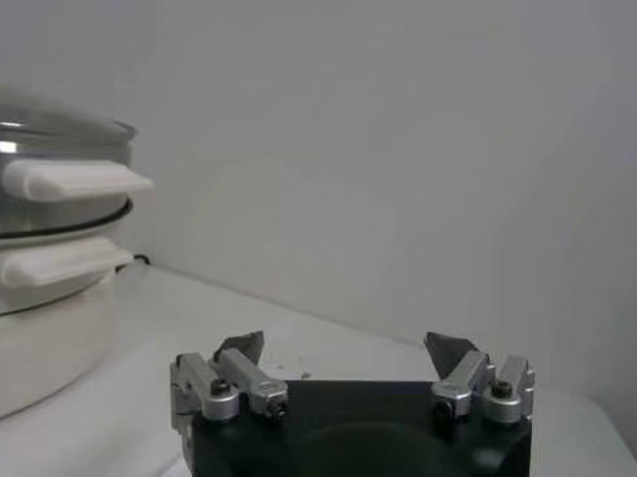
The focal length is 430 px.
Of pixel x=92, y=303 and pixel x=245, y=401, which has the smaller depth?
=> pixel x=245, y=401
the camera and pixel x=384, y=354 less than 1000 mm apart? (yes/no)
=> Yes.
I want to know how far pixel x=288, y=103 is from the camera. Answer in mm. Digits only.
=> 564
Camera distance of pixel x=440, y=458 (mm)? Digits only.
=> 124
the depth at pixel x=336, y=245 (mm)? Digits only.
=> 579
